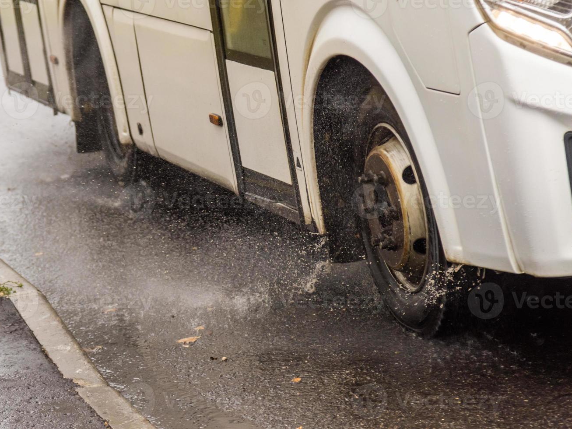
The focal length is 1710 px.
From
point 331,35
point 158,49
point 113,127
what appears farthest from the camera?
point 113,127

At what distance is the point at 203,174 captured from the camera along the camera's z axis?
10171mm

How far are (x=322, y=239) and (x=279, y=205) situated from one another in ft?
4.48

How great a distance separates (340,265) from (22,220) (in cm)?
396

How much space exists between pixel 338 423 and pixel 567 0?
1888 millimetres

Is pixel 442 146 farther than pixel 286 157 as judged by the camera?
No

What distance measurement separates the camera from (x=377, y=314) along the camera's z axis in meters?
8.13

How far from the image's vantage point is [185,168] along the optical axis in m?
10.6

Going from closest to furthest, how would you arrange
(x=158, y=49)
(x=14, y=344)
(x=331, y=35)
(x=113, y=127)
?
(x=331, y=35), (x=14, y=344), (x=158, y=49), (x=113, y=127)

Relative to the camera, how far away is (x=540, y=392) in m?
6.25

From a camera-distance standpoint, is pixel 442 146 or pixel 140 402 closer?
pixel 442 146

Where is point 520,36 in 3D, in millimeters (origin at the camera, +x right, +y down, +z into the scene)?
(704, -535, 5138)

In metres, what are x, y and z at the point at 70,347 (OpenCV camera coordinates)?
(-1.01, 0.62, 7.96)

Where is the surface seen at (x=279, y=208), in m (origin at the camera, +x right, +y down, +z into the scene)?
(-0.03, -0.03, 8.62)

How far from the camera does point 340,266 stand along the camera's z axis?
31.2 ft

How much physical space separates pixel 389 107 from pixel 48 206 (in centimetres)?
693

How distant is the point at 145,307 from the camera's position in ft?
29.8

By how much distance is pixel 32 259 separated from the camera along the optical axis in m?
11.2

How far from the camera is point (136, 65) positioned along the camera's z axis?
10897mm

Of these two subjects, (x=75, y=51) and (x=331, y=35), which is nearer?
(x=331, y=35)

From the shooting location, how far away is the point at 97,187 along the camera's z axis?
14.0 m

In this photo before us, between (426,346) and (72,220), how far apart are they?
5650mm

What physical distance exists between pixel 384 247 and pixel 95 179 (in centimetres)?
749
